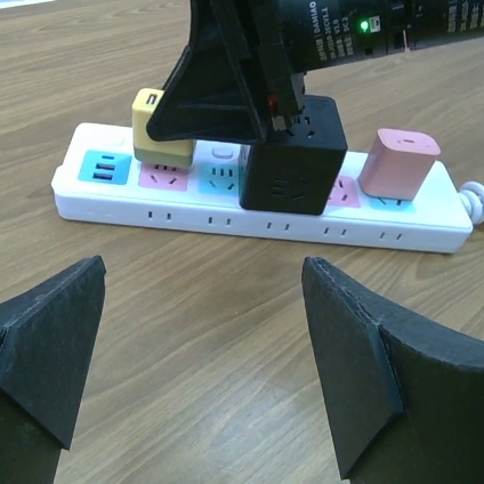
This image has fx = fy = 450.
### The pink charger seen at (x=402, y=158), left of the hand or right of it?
Right.

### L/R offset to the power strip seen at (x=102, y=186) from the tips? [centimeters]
Left: 7.4 centimeters.

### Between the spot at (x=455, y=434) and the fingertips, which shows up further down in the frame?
The spot at (x=455, y=434).

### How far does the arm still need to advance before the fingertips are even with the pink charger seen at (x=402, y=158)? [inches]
5.2 inches.

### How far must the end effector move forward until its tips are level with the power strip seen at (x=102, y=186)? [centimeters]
12.5 centimeters.

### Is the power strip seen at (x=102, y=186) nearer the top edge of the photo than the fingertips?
Yes.

